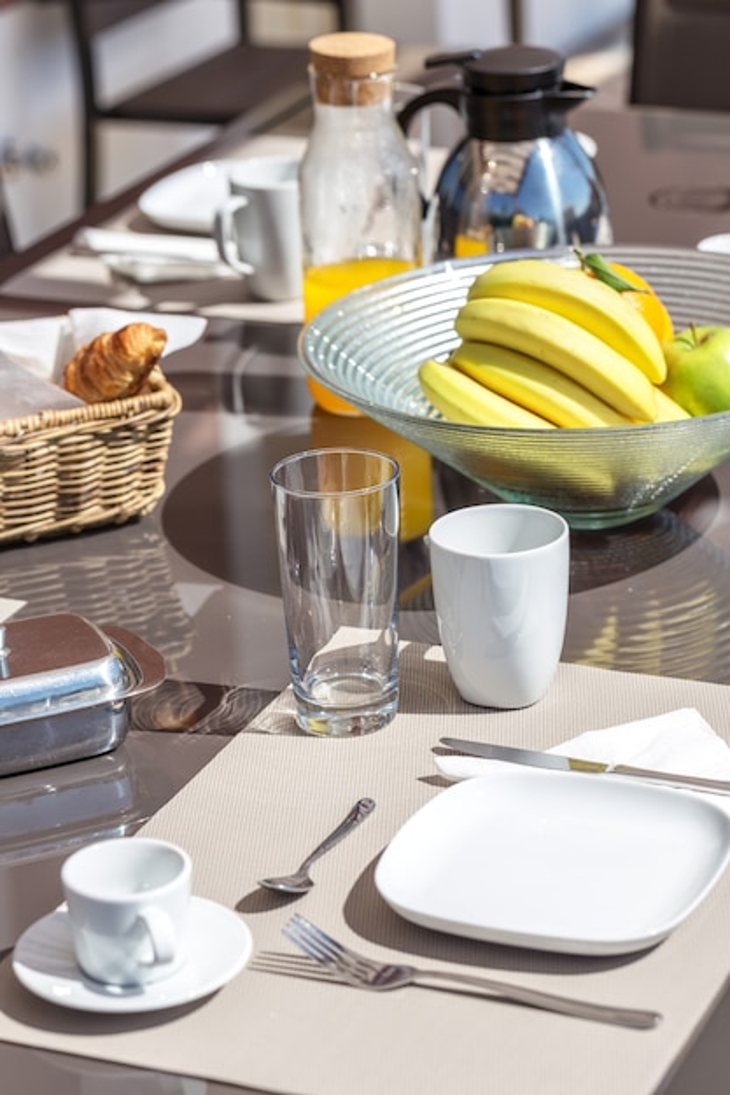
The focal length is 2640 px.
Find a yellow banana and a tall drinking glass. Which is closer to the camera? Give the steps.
Yellow banana: pixel (578, 306), depth ≈ 162.9 cm
Tall drinking glass: pixel (338, 585), depth ≈ 142.3 cm
Depths: 142.3 < 162.9
Answer: tall drinking glass
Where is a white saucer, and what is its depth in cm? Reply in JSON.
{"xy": [170, 992], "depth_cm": 120.9}
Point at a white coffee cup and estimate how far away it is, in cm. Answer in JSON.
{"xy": [501, 600], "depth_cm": 141.9}
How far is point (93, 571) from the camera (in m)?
1.642
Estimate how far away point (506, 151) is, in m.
1.932
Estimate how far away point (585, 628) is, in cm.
154.3
